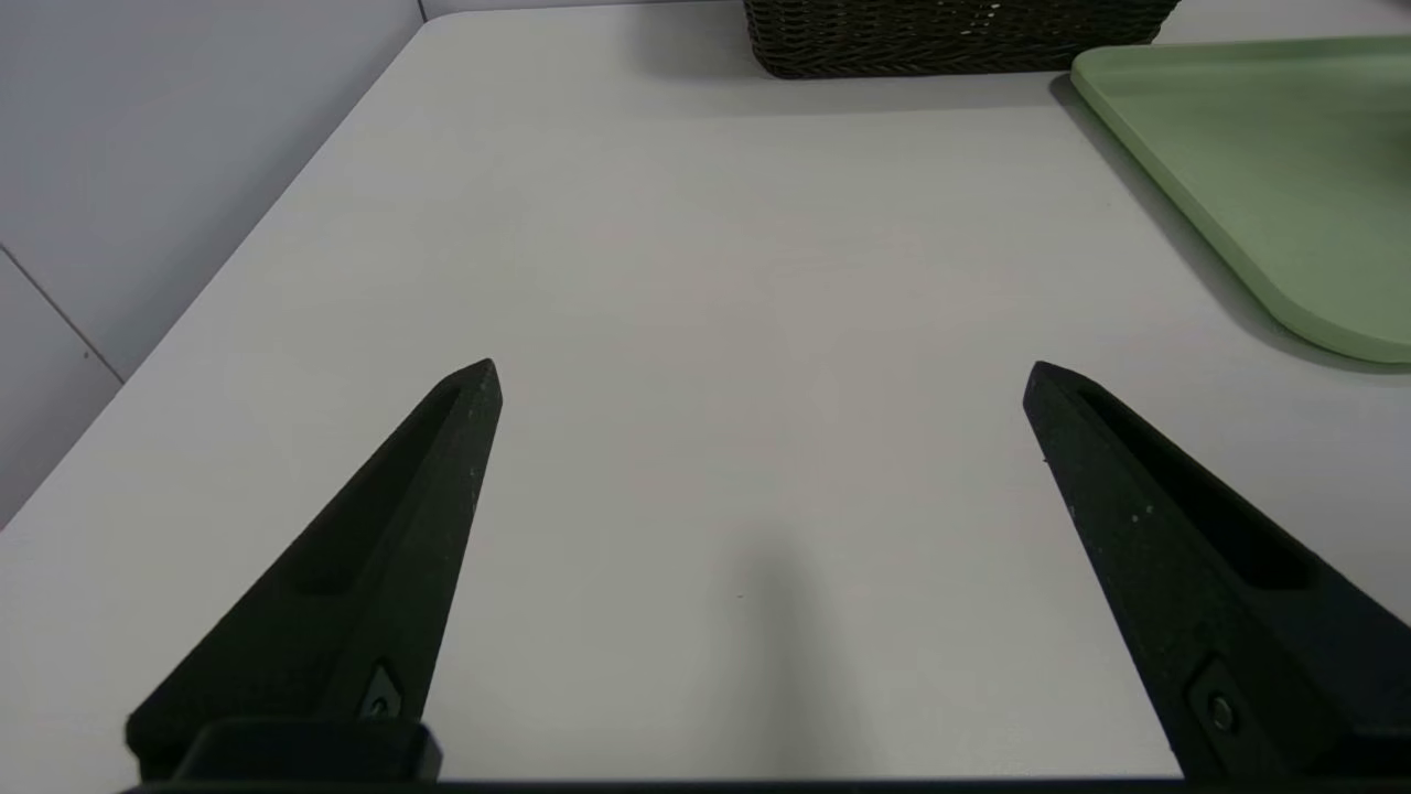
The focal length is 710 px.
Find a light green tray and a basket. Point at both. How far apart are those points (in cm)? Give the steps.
Light green tray: pixel (1261, 125), depth ≈ 36.3 cm
Basket: pixel (820, 36), depth ≈ 41.6 cm
Gap in the image plane ≈ 23.1 cm
Depth gap = 41.6 − 36.3 = 5.3 cm
Total distance = √(gap in the image plane² + depth gap²) = √(23.1² + 5.3²) = 23.7 cm
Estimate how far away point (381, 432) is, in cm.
24.3
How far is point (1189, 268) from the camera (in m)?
0.287
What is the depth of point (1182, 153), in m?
0.348
